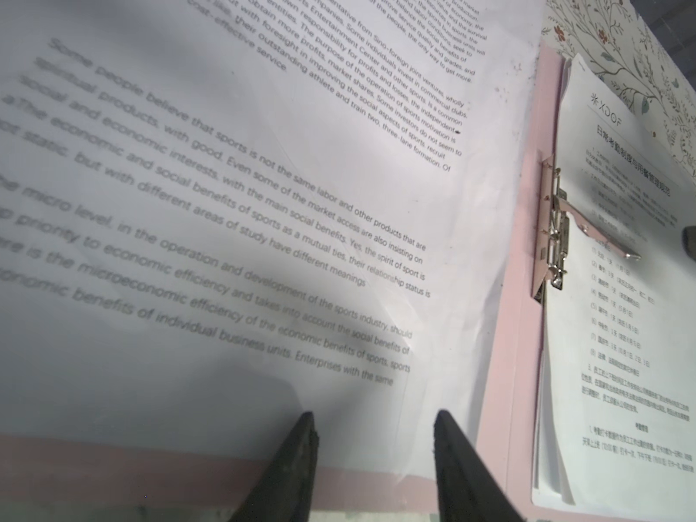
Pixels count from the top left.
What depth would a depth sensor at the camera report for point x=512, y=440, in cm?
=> approximately 14.1 centimetres
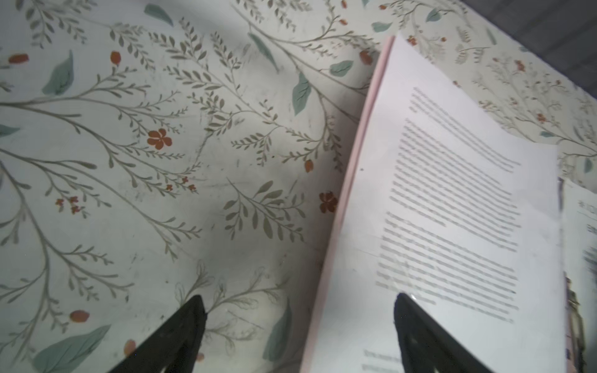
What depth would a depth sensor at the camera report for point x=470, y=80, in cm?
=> approximately 25.5 centimetres
